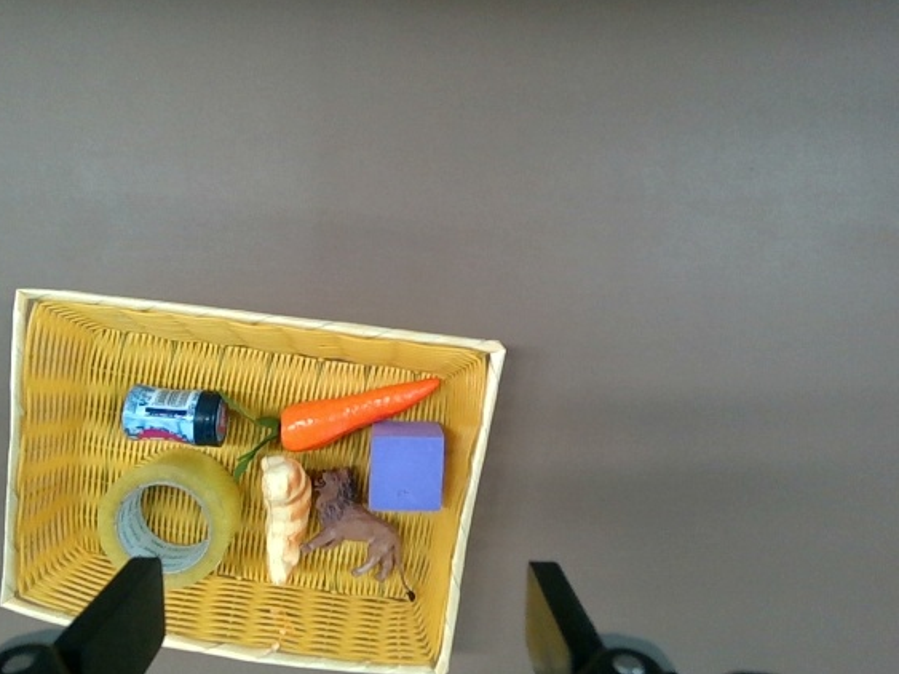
Along the image's horizontal axis, which side of the purple block @ (407, 451) do the jaws fall on?
Answer: left
Keeping the gripper fixed, which way in the image must the tape @ (190, 471) be moved to line up with it: left or right?
Answer: right
Quick check: is the gripper on the right side of the carrot @ (312, 424)?
Answer: yes
